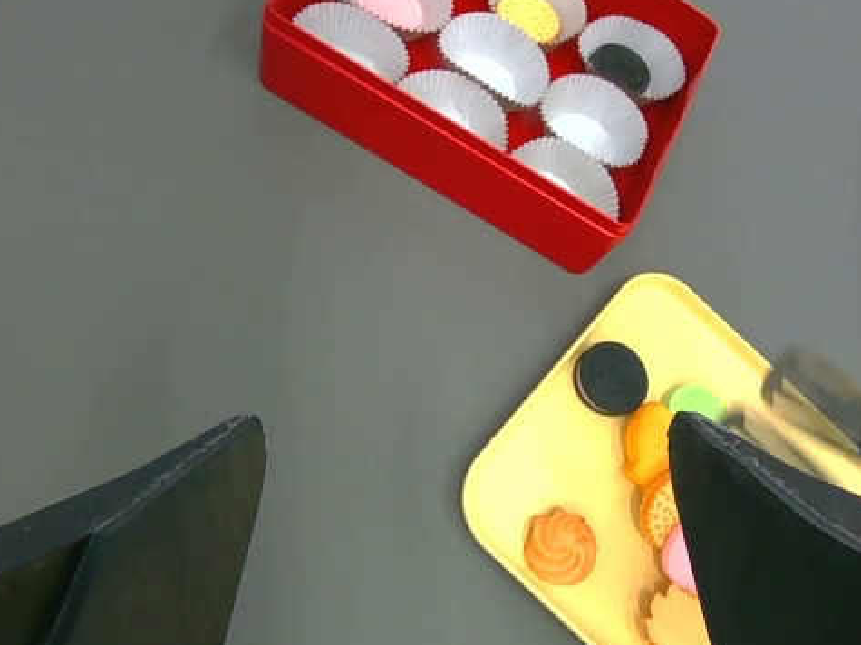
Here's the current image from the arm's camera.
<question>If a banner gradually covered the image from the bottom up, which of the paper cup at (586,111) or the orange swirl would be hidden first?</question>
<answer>the orange swirl</answer>
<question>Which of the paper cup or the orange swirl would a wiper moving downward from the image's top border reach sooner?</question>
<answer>the paper cup</answer>
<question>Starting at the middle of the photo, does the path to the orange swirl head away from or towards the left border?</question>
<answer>away from</answer>
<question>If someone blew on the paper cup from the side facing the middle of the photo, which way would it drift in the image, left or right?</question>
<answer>right</answer>
